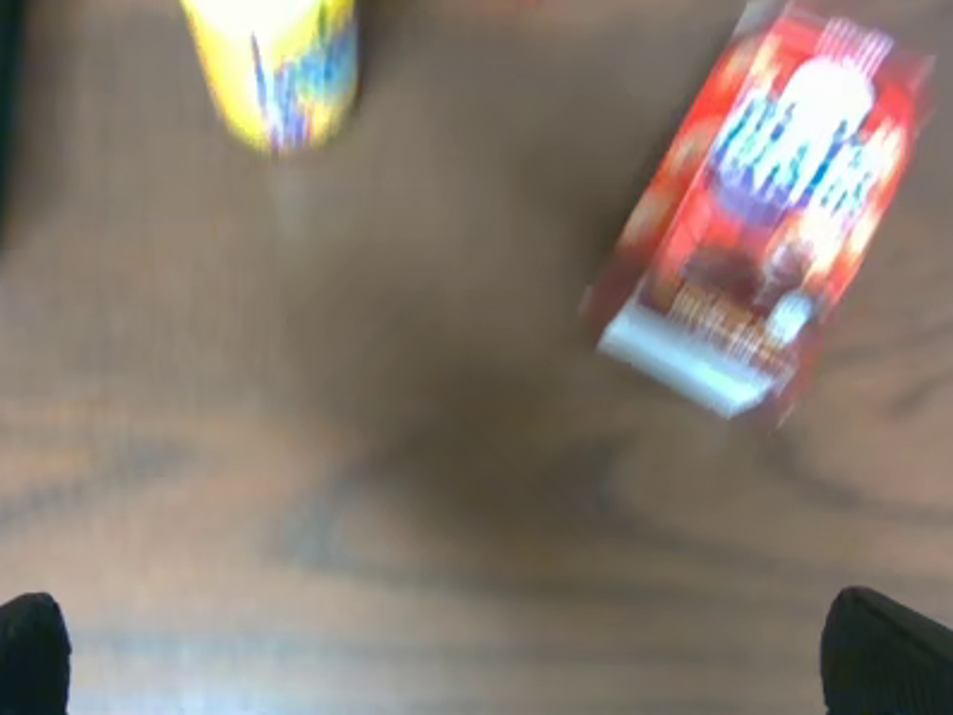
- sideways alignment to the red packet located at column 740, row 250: right by 100 mm
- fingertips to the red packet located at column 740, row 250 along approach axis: 178 mm
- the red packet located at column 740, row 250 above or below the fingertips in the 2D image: above
